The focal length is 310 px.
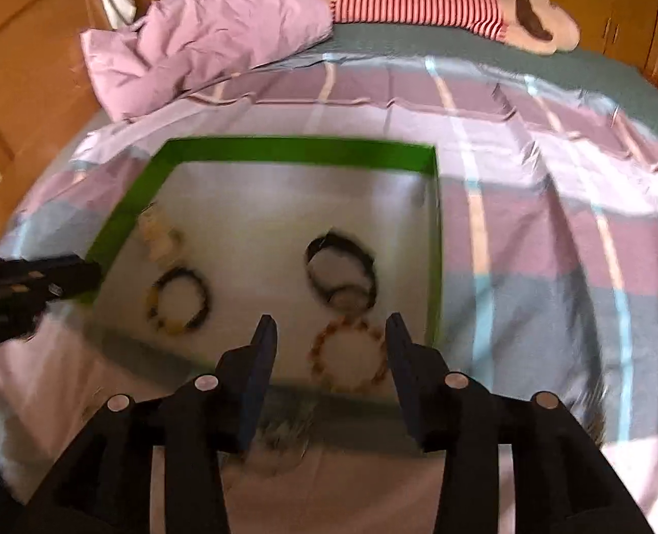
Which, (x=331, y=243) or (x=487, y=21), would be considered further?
(x=487, y=21)

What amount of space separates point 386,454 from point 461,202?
0.806ft

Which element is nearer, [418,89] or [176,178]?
[176,178]

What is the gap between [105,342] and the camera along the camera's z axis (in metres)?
0.241

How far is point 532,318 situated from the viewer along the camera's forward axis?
0.221 metres

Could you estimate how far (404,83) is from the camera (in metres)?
0.461

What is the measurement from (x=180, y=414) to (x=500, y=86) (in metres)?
0.623

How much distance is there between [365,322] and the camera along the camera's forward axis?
0.238m

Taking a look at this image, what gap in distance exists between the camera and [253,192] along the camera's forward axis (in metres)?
0.326

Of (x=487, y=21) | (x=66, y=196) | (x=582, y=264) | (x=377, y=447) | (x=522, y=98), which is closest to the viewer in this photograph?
(x=377, y=447)

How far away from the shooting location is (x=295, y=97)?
0.453 m

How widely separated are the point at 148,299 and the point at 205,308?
0.066m

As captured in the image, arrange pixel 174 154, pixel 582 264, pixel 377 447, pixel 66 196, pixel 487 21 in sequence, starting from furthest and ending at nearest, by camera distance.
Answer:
pixel 487 21, pixel 66 196, pixel 174 154, pixel 582 264, pixel 377 447

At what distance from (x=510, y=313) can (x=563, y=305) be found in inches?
2.22

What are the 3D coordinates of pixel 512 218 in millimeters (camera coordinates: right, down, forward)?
(189, -47, 282)

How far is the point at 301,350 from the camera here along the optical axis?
0.760 ft

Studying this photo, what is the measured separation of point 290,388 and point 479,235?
0.214 metres

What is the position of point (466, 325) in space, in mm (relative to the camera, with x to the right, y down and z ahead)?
(108, 47, 228)

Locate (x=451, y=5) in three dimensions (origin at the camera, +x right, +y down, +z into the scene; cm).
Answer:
(36.2, -75.9, 63.0)

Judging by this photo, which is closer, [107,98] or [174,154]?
[174,154]

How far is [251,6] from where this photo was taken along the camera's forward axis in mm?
473

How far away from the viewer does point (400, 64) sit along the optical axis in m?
0.505

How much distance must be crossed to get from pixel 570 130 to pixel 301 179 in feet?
1.462
